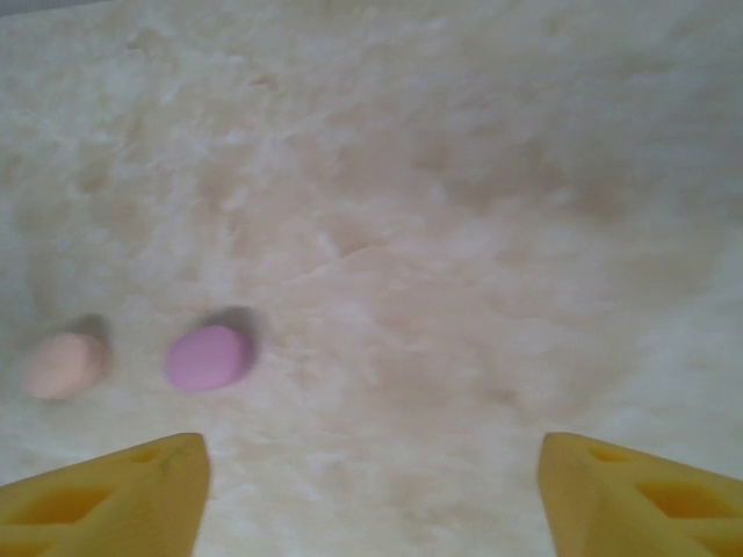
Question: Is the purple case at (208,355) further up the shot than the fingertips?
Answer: Yes.

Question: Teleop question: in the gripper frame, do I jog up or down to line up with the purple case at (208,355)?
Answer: It's down.

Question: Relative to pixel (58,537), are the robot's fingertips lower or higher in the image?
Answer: In the image, the robot's fingertips appear higher than pixel (58,537).

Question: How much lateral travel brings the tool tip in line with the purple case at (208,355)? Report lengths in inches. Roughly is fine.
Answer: Close to 4 in to the left.

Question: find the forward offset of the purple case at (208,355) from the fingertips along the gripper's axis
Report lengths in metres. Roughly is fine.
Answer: About 0.18 m, forward only.

